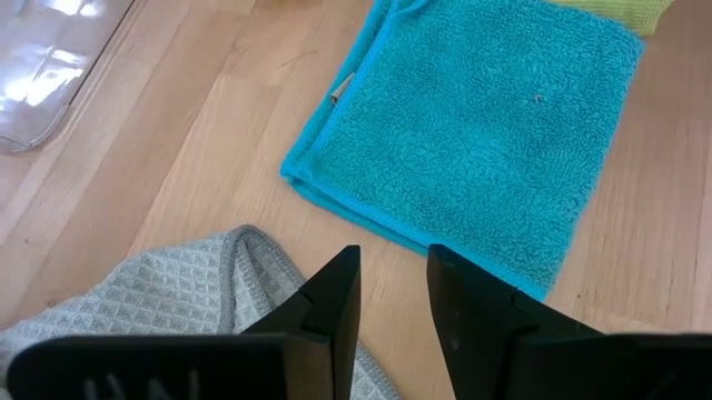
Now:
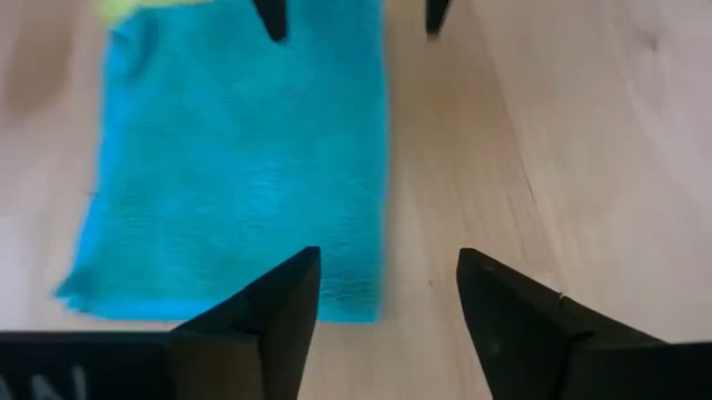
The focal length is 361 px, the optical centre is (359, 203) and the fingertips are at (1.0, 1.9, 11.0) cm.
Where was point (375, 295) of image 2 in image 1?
[551, 284]
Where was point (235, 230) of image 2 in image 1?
[446, 182]
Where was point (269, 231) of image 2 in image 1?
[474, 196]
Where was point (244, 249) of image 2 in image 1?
[449, 200]
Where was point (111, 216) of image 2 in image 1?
[347, 122]
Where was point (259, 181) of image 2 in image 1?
[480, 154]
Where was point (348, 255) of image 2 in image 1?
[540, 245]
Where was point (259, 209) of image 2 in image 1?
[472, 174]
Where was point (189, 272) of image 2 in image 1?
[399, 196]
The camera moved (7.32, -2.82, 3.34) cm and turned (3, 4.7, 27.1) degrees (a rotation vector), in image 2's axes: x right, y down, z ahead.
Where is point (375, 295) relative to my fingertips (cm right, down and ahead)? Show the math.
In image 1: (551, 284)
Lens distortion: small
Without the rotation = (551, 284) rotated by (-3, -4.7, -27.1) degrees = (536, 213)
Disparity in x = 536 - 375 = 161 px
Pixels from centre = 536 - 359 = 177 px
Depth = (focal length * move right - pixels from centre * move ahead) / disparity = (361 * 7.32 - 177 * 3.34) / 161 = (2642.52 - 591.18) / 161 = 2051.34 / 161 = 12.7 cm
Right of the camera = (x - centre x) * depth / focal length = (375 - 359) * 12.7 / 361 = 0.6 cm
Down from the camera = (y - centre y) * depth / focal length = (295 - 203) * 12.7 / 361 = 3.2 cm
Offset = (right, down, depth) - fingertips = (0.6, 3.2, 12.7) - (1.0, 1.9, 11.0) = (-0.4, 1.3, 1.7) cm
Between the fingers? no
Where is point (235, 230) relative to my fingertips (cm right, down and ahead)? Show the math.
In image 1: (446, 182)
Lens distortion: small
Without the rotation = (446, 182) rotated by (-3, -4.7, -27.1) degrees = (402, 171)
Disparity in x = 402 - 235 = 167 px
Pixels from centre = 402 - 359 = 43 px
Depth = (focal length * move right - pixels from centre * move ahead) / disparity = (361 * 7.32 - 43 * 3.34) / 167 = (2642.52 - 143.62) / 167 = 2498.9 / 167 = 15.0 cm
Right of the camera = (x - centre x) * depth / focal length = (235 - 359) * 15.0 / 361 = -5.2 cm
Down from the camera = (y - centre y) * depth / focal length = (230 - 203) * 15.0 / 361 = 1.1 cm
Offset = (right, down, depth) - fingertips = (-5.2, 1.1, 15.0) - (1.0, 1.9, 11.0) = (-6.2, -0.8, 4.0) cm
Between the fingers? no
